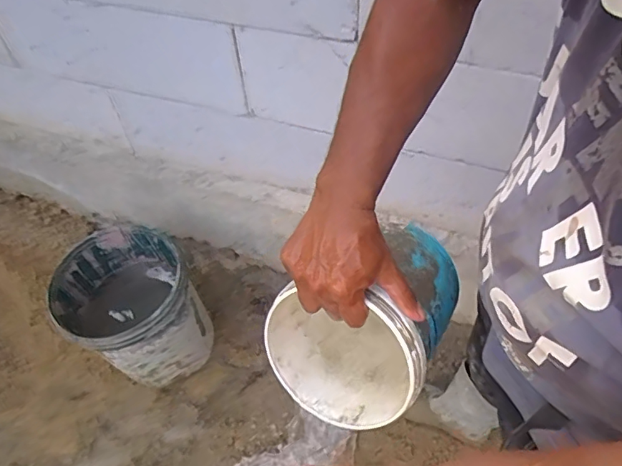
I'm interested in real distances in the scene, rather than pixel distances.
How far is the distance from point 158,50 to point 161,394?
86.8 centimetres

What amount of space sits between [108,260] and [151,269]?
10.9 centimetres

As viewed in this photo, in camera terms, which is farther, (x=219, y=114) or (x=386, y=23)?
(x=219, y=114)

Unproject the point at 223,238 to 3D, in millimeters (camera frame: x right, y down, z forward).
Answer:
(-240, 16, 1377)

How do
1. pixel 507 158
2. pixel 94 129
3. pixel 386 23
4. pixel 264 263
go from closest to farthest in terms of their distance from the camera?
pixel 386 23 < pixel 507 158 < pixel 94 129 < pixel 264 263

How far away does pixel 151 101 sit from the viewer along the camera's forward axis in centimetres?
108.8

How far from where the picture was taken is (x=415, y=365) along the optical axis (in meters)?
0.480

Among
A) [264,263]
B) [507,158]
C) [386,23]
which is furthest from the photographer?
[264,263]

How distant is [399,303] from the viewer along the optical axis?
47.3cm

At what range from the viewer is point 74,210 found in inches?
59.39

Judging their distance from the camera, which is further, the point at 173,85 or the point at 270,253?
the point at 270,253

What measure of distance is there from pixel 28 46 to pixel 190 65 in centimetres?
38.2

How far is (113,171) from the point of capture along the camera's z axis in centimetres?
130.0

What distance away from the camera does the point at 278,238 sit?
4.222 feet

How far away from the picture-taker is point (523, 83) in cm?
77.4

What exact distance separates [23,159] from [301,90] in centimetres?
87.8

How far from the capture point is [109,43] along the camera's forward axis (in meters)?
1.009

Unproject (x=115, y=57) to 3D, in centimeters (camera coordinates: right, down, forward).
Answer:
(-39.7, -35.9, 103.4)

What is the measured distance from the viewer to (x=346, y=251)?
0.447m

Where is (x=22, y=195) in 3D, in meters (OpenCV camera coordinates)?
(-0.873, -0.112, 1.551)

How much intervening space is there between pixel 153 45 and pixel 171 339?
643 mm

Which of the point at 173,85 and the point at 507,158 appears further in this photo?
the point at 173,85

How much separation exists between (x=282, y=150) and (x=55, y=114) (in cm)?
58.6
